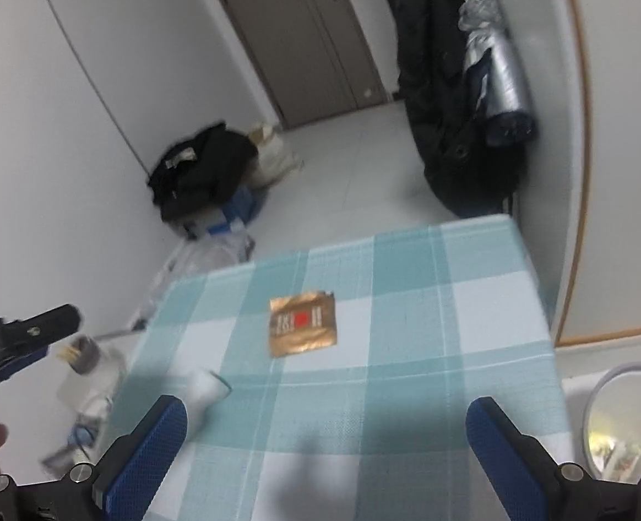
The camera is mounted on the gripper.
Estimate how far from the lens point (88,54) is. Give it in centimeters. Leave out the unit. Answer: 98.0
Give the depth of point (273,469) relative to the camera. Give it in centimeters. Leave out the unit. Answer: 20.3
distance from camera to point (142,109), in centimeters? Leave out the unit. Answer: 129.3
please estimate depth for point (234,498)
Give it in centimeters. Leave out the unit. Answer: 19.4
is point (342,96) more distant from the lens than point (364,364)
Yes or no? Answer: yes
